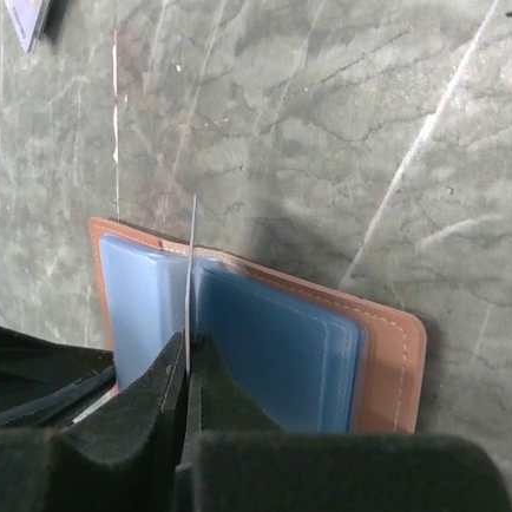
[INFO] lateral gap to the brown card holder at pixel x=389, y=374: 5 centimeters right
